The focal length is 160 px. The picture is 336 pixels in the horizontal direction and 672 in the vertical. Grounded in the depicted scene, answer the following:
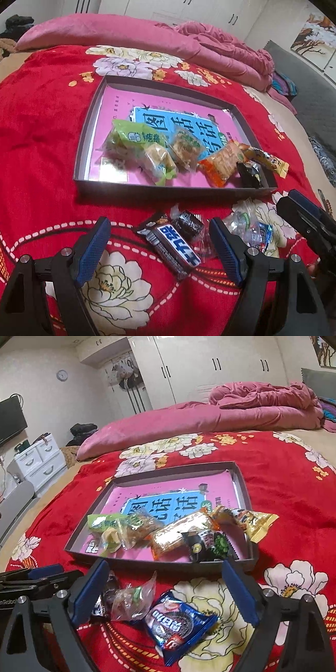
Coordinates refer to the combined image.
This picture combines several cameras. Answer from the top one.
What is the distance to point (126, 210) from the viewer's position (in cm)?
15.9

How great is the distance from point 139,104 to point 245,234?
0.850ft

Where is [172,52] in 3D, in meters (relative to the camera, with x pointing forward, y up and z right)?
(0.502, 0.452, 0.024)

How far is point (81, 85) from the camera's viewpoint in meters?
0.249

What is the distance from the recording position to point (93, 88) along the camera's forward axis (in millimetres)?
254

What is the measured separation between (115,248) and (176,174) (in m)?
0.110

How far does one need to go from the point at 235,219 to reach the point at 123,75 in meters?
0.352

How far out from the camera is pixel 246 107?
0.418m

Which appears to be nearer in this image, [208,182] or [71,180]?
[71,180]

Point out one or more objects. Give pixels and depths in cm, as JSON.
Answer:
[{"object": "dark candy bar", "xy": [175, 245], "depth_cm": 13.9}, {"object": "orange packet", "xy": [224, 163], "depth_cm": 21.7}, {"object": "green packet", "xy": [136, 135], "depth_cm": 17.7}]

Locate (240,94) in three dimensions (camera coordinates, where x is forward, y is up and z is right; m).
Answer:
(0.464, 0.254, 0.246)

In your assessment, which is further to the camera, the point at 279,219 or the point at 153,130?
the point at 279,219

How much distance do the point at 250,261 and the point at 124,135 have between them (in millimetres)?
160

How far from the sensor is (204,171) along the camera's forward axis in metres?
0.226

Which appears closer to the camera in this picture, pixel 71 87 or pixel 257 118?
pixel 71 87

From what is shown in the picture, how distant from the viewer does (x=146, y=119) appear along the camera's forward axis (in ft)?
0.820

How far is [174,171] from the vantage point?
0.189 m

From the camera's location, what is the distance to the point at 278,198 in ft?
0.822
